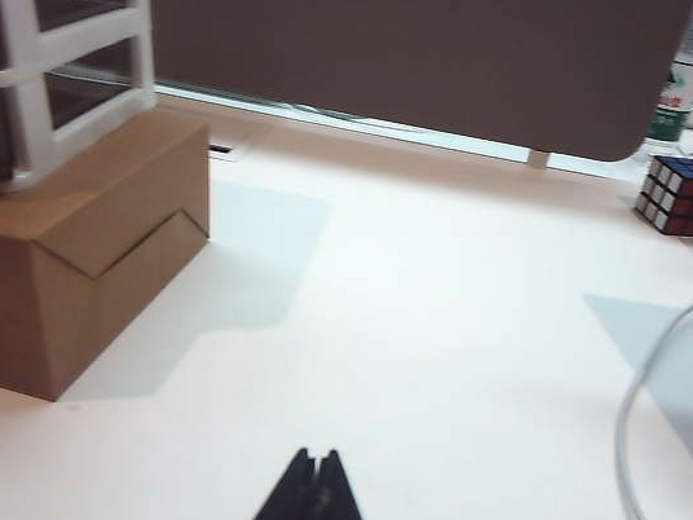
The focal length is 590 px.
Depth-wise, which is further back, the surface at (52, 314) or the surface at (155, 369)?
surface at (155, 369)
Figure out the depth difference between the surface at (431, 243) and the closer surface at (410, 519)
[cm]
21.8
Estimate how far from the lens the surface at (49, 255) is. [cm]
26.4
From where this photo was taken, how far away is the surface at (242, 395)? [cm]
31.7
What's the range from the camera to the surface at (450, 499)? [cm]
27.6
